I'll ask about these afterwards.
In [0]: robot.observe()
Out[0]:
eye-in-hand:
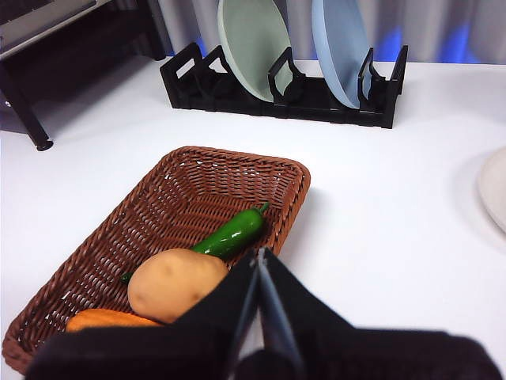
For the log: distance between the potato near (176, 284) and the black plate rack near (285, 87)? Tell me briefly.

~0.453m

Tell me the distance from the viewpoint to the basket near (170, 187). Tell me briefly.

I'd estimate 0.453m.

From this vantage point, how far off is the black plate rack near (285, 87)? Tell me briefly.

About 0.650m from the camera.

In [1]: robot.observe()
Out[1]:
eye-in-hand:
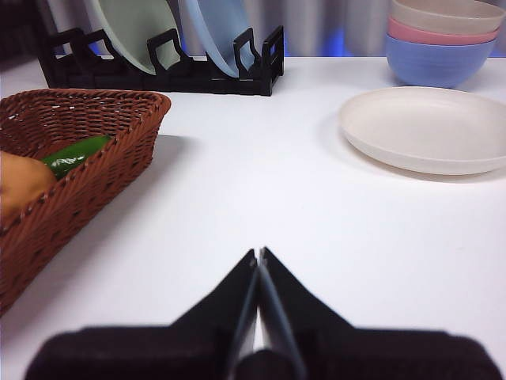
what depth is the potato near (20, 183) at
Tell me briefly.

I'd estimate 0.252m.

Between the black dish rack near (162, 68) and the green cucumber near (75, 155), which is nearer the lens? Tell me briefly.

The green cucumber is closer.

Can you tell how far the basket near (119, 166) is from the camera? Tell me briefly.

Estimated at 0.319m.

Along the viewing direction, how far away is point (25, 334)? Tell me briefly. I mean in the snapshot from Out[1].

That's 0.227m.

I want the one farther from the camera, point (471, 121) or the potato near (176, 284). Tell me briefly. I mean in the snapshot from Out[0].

Point (471, 121) is further away.

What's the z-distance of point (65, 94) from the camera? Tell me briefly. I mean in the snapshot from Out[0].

About 0.820m.

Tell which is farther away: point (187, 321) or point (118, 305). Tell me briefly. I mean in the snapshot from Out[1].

The farther one is point (118, 305).

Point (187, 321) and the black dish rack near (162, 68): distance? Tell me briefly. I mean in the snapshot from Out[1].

Looks like 0.583m.

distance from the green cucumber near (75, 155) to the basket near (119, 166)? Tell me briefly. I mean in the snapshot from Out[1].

Estimated: 0.046m.

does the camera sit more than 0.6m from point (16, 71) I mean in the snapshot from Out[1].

Yes

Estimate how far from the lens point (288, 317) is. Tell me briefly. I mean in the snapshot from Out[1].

0.083m.

